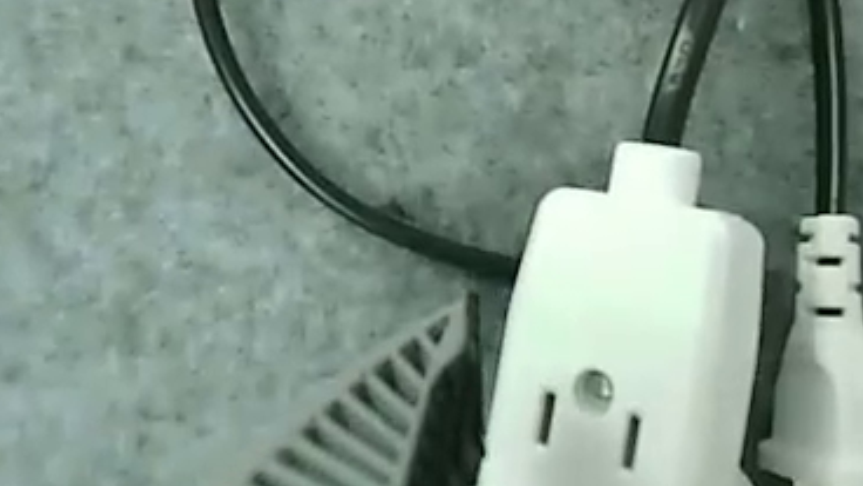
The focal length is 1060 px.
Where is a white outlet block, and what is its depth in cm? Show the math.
Pixel: (617, 397)
Opposite edges: (501, 361), (752, 394)
Size in the image = sqrt((752 - 501)**2 + (394 - 361)**2) = 253 px
Real size ~ 3.0 cm
Distance from the camera = focal length * real size / size in the image = 1060 * 3.0 / 253 = 12.6 cm
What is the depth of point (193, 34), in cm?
14.3
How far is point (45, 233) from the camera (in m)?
0.138
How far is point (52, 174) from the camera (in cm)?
13.9
